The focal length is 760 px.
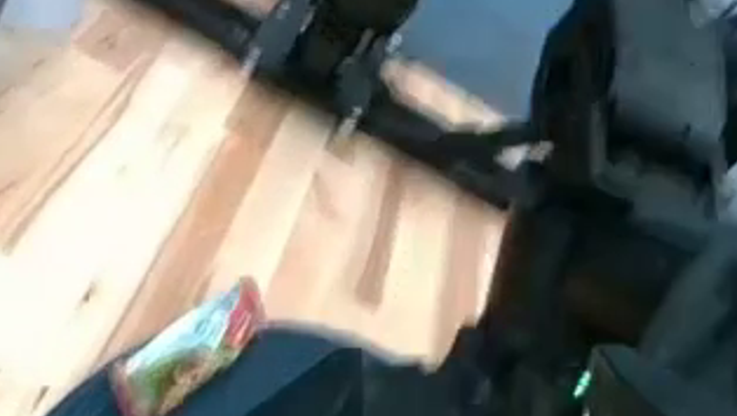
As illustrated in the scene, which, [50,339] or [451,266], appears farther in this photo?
[451,266]

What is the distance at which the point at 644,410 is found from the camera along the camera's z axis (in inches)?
3.24

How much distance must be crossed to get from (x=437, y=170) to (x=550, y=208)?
462 mm

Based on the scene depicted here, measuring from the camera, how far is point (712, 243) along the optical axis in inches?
9.82

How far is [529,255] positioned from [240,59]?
48.7cm

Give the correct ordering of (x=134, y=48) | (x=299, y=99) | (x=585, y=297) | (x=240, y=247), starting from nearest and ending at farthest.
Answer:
(x=585, y=297)
(x=240, y=247)
(x=134, y=48)
(x=299, y=99)

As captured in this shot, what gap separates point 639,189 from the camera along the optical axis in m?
0.290

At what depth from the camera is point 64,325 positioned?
1.495ft

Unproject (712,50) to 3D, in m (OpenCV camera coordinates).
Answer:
(0.153, -0.070, 0.333)

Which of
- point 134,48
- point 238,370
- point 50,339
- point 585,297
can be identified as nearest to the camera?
point 585,297

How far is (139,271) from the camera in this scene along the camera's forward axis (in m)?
0.509

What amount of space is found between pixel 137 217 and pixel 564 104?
0.338 meters

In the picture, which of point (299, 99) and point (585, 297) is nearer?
point (585, 297)

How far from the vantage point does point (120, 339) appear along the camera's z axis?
466mm

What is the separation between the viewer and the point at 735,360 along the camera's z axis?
0.819 ft

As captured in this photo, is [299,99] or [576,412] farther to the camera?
[299,99]

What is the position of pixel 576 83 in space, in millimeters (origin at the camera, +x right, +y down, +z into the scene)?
(85, -50, 309)

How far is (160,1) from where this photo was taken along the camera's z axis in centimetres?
72.3

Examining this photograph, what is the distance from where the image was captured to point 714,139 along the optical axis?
312 millimetres

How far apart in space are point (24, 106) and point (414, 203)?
13.23 inches

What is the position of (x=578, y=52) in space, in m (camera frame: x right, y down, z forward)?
(0.088, -0.064, 0.316)

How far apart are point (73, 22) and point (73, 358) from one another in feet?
1.046

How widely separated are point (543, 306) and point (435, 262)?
0.368 m
